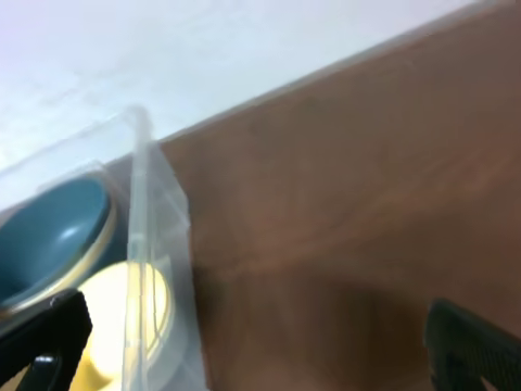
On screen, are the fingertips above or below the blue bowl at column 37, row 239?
In the picture, the fingertips are below the blue bowl at column 37, row 239.
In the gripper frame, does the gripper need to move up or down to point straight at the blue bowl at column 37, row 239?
Go down.
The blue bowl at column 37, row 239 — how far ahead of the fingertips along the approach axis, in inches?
Close to 11.1 inches.
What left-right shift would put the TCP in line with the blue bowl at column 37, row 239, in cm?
25.7 centimetres left.
